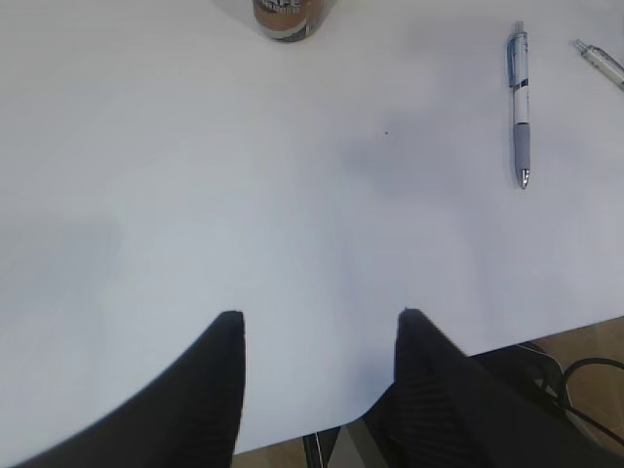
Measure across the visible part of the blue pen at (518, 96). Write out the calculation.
Physical size ≈ 15.0 cm
Edges: (517, 22), (521, 187)
Size in the image = √((521 − 517)² + (187 − 22)²) = 165 px
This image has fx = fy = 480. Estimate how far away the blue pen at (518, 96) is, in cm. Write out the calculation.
Depth = focal length × physical size ÷ size in the image = 480 × 15.0 ÷ 165 = 43.6 cm
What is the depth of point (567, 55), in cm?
42.8
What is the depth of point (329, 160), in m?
0.398
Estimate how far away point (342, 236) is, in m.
0.389
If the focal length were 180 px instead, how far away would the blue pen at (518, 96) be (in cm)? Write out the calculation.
Depth = focal length × physical size ÷ size in the image = 180 × 15.0 ÷ 165 = 16.4 cm
